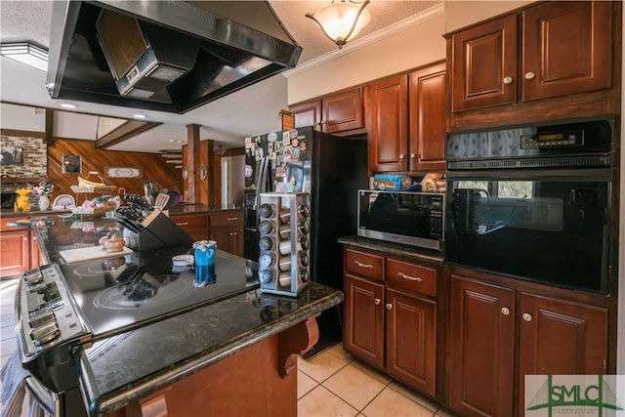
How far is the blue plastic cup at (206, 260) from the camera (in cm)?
126.7
